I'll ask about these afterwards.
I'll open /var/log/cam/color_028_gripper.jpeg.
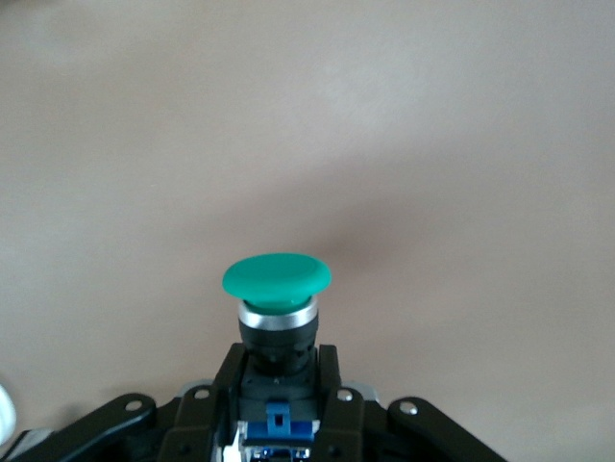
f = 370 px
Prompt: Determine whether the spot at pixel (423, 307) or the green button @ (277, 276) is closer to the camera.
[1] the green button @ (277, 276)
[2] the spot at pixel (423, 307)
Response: 1

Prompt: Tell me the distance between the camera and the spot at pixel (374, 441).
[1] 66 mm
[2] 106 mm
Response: 2

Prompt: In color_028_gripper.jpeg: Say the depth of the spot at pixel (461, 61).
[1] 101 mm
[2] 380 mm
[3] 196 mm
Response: 2

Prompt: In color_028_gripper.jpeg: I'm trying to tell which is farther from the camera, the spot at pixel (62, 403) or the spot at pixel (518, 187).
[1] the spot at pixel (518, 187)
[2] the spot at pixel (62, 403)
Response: 2

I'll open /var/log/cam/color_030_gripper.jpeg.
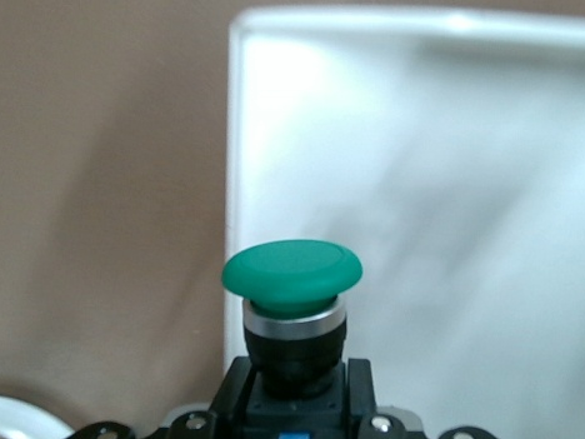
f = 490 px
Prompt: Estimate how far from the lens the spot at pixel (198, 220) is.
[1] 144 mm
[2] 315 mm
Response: 2

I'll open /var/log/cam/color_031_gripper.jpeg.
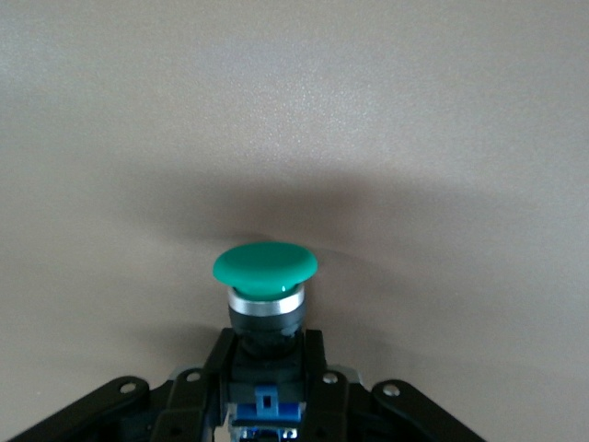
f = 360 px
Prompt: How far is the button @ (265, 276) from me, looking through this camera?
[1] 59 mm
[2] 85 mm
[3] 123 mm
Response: 3

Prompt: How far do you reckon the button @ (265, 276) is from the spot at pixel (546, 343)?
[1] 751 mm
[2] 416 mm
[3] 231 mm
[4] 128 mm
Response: 4

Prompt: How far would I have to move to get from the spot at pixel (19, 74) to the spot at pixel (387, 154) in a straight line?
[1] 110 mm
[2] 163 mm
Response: 2

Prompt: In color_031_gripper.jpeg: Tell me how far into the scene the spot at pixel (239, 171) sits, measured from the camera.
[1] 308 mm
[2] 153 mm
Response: 2

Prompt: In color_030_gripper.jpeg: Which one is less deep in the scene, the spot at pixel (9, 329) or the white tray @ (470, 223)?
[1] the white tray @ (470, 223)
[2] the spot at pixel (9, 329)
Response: 1

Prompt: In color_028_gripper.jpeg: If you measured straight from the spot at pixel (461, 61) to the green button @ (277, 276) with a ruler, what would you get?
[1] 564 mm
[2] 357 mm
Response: 2

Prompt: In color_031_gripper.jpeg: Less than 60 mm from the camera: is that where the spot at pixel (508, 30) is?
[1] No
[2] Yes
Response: 1

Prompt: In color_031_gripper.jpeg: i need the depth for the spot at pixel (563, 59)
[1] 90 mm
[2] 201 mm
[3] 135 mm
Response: 3

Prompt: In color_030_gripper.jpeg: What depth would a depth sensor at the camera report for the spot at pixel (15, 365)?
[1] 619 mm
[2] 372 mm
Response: 2

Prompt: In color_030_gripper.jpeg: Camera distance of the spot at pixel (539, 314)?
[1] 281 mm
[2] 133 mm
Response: 1

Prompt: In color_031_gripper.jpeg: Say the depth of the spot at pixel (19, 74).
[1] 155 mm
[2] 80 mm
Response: 1

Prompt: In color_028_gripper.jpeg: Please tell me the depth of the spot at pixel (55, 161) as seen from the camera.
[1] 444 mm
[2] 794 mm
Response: 1

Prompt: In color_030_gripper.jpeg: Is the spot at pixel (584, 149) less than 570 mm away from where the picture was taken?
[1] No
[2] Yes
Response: 2

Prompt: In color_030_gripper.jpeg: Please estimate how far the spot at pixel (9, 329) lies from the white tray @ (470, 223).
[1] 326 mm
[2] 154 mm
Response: 1

